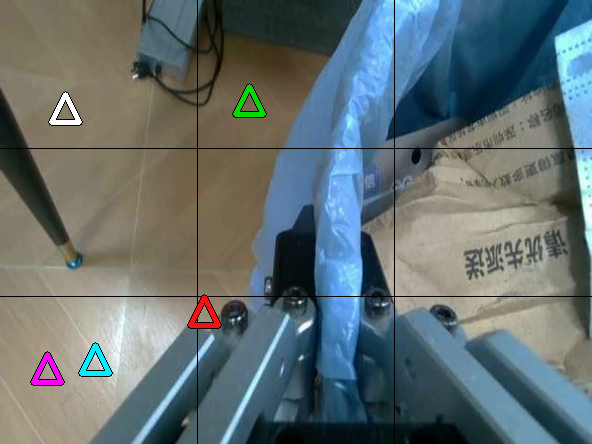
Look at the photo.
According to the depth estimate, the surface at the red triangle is 0.739 m from the camera.
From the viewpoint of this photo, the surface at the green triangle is 0.935 m away.
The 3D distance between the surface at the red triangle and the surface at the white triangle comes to 0.560 m.
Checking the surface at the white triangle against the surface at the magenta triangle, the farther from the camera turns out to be the surface at the white triangle.
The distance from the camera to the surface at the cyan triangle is 0.658 m.
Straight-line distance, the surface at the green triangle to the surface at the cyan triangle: 0.658 m.
